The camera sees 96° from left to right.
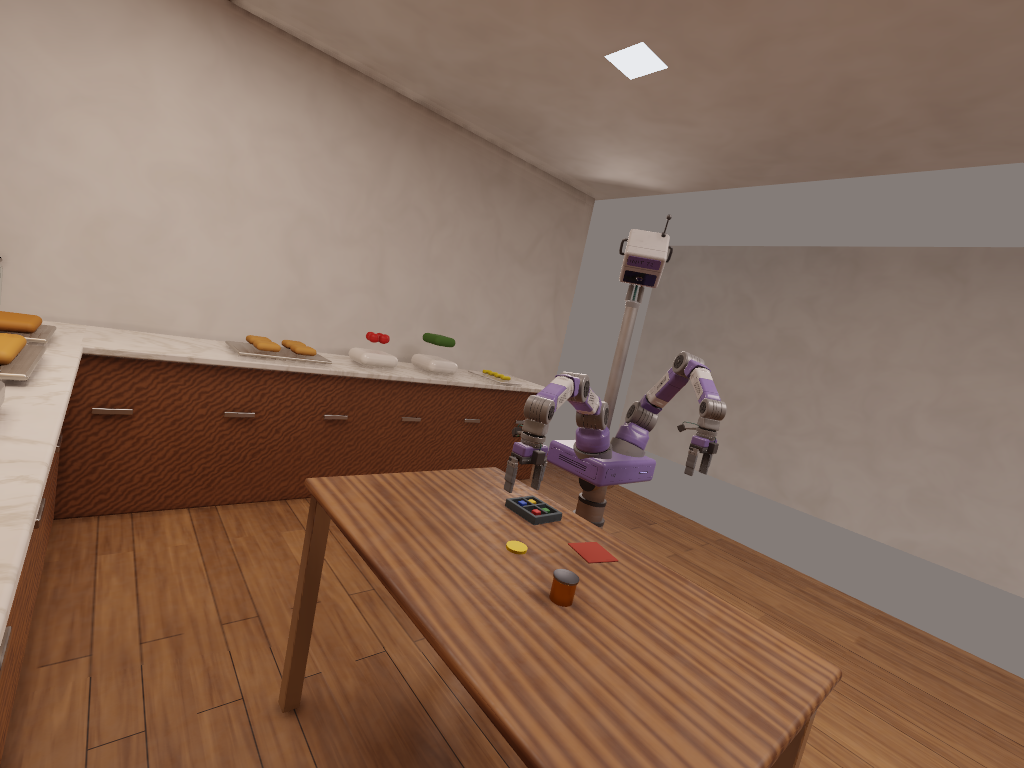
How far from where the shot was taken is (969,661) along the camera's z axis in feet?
9.185

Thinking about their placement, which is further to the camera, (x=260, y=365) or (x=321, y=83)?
(x=321, y=83)

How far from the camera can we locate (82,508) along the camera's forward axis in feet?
7.778

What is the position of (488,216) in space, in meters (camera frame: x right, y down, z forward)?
(-0.223, -1.589, 4.404)

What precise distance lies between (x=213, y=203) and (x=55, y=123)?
0.773 metres

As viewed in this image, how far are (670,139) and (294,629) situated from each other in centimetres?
377.9

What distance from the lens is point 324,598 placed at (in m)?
2.154

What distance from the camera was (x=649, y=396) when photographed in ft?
6.485

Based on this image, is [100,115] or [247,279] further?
[247,279]

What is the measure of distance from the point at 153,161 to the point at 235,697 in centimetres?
297.3

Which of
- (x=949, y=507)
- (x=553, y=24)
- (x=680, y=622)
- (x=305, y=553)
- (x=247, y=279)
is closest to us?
(x=680, y=622)

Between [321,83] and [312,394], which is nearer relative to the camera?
[312,394]

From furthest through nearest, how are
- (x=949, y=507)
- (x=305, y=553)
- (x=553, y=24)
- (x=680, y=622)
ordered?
(x=949, y=507) > (x=553, y=24) > (x=305, y=553) > (x=680, y=622)

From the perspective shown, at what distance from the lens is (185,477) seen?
8.637 ft

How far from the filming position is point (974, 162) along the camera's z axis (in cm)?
292.6

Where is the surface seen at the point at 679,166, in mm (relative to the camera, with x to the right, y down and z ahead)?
(1411, -1832, 3911)

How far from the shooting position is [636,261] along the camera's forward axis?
1.786m

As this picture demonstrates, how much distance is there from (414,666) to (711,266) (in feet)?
20.268

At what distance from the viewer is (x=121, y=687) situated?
1.515m

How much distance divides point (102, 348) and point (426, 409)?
1.901 m

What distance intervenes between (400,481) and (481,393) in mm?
2271

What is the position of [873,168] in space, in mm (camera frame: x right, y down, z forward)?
(2543, -1516, 3266)

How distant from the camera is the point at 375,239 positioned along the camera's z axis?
3.769 m
